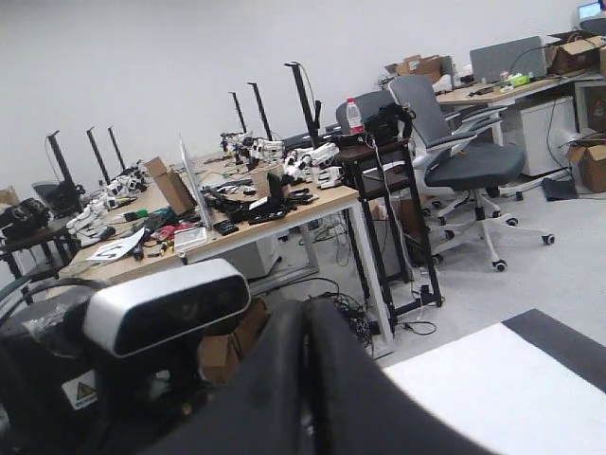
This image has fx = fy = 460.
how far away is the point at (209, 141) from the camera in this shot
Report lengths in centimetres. about 417.0 cm
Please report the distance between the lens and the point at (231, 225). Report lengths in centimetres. about 183.4 cm
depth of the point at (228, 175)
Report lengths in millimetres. about 2963 mm
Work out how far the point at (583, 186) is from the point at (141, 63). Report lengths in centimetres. about 347.2 cm
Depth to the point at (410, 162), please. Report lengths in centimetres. about 216.1 cm
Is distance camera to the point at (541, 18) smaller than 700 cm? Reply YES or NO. YES
